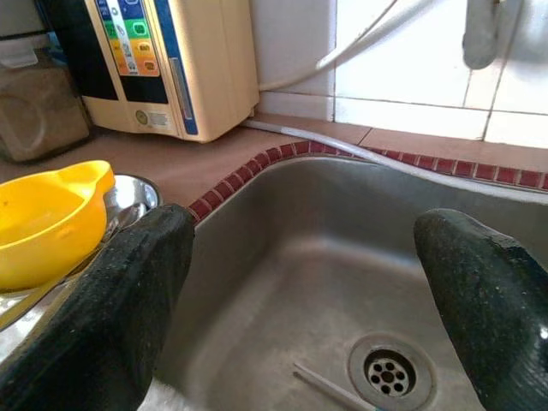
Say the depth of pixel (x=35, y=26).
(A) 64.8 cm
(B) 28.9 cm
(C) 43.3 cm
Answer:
(C) 43.3 cm
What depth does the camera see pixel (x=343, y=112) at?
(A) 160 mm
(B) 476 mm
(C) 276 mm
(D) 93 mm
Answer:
(B) 476 mm
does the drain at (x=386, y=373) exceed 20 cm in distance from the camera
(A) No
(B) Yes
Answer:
(B) Yes
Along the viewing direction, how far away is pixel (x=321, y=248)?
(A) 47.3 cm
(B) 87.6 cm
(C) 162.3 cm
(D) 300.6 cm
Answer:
(A) 47.3 cm
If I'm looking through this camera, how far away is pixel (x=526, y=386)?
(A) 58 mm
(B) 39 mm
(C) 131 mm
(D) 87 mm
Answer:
(A) 58 mm
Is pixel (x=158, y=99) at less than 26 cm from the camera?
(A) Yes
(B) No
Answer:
(B) No
